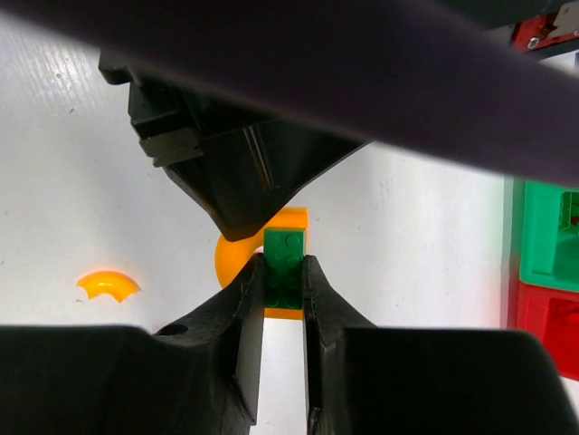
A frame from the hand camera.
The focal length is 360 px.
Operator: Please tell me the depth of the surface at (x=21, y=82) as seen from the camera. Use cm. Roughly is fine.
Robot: Estimated at 23 centimetres.
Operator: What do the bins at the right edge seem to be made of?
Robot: They look like they are made of plastic.
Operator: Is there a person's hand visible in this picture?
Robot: No, there is no hand in view.
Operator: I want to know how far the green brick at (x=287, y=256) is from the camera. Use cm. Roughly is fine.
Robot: About 14 centimetres.
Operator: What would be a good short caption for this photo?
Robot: Robot gripper at work over a tabletop
